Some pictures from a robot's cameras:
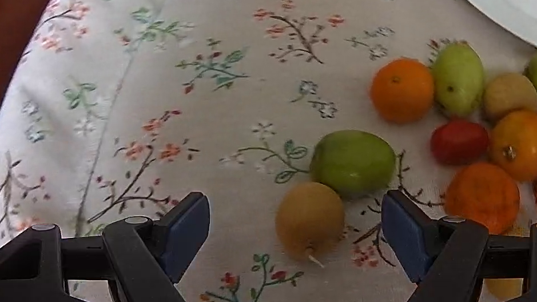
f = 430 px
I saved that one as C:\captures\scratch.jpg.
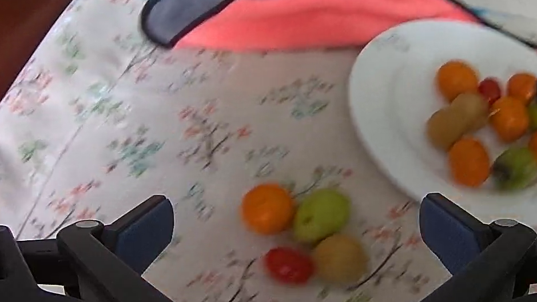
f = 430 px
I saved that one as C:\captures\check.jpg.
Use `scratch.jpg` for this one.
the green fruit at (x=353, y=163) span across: 3.4cm.
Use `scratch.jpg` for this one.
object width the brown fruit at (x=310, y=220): 2.6cm.
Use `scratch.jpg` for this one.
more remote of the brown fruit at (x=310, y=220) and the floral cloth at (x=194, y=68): The floral cloth.
